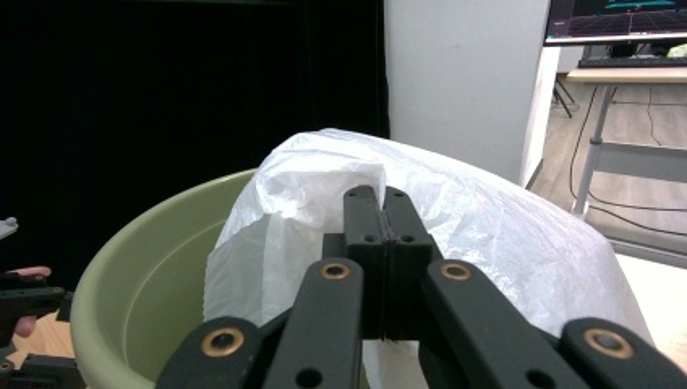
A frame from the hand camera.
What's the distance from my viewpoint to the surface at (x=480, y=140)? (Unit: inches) It's 69.9 in away.
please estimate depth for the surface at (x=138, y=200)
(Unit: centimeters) Maybe 114.4 cm.
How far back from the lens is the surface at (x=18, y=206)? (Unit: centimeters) About 89.3 cm.
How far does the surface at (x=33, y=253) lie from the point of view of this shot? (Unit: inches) Roughly 37.0 in from the viewpoint.
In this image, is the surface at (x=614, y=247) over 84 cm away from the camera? Yes
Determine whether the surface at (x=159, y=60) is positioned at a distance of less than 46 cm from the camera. No
